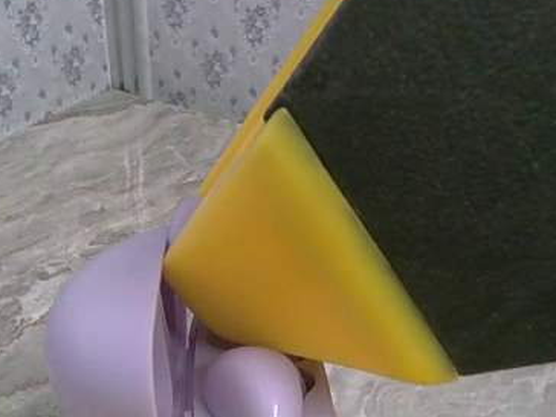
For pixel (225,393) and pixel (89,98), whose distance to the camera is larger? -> pixel (89,98)
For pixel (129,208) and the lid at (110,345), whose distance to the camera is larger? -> pixel (129,208)
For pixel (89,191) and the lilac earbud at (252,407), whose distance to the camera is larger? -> pixel (89,191)
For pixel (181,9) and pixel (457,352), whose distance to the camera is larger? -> pixel (181,9)
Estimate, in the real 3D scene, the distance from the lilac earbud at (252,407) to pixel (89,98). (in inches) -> 30.6 inches
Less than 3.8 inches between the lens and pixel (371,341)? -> yes
